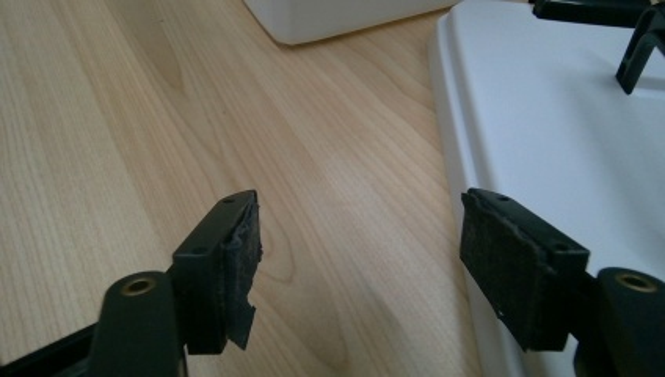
Next: the surface at 38,231 or the surface at 607,281, which is closer to the camera?
Answer: surface at 607,281
Next: the surface at 369,46 or the surface at 435,321, which is closer to the camera?
Answer: surface at 435,321
Next: the surface at 560,241 or the surface at 450,225, which is closer to the camera?
Answer: surface at 560,241
Guess how far the surface at 425,288 is from the lens. Answer in cm. Number only.
Answer: 13.8
